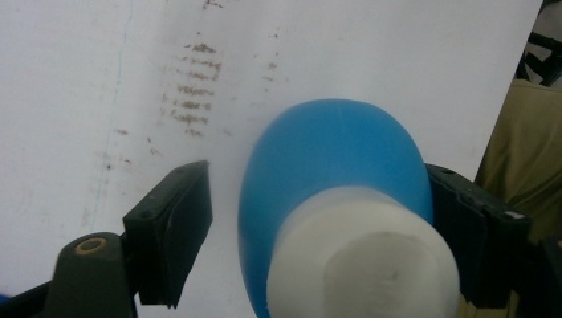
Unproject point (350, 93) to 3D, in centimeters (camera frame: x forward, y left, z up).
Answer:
(22.6, -5.4, 5.2)

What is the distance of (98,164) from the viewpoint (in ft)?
0.778

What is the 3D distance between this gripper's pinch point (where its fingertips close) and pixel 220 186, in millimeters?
139

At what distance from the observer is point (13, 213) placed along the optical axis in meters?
0.245

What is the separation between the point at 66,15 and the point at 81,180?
13.1 centimetres

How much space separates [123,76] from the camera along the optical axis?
227 mm

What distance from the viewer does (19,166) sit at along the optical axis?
0.783ft

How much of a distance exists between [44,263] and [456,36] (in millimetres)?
390

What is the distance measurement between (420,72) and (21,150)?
12.98 inches

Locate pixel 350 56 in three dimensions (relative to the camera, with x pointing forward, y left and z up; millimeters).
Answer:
(222, -53, 80)

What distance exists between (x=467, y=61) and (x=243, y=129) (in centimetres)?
18.2

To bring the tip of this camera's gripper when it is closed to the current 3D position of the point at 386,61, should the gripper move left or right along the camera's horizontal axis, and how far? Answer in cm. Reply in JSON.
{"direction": "right", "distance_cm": 7.2}

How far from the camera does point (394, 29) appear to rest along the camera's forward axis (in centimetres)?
21.9

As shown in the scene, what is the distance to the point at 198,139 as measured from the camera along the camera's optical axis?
0.233 metres

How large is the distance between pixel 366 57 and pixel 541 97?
26.9 centimetres

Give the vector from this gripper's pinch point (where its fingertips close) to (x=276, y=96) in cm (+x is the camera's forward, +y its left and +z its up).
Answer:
(11.3, 1.4, 5.7)

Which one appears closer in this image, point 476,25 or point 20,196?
point 476,25

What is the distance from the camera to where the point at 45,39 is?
22.4 cm

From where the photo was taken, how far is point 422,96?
0.225 metres

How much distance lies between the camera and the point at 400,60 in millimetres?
222

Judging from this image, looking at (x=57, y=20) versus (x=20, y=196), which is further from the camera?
(x=20, y=196)

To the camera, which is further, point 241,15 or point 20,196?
point 20,196

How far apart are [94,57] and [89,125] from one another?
0.176ft

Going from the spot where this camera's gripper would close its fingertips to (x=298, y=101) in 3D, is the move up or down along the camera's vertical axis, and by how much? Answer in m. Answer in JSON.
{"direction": "up", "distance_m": 0.053}

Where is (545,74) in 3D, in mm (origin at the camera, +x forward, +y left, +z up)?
(758, -700, 224)
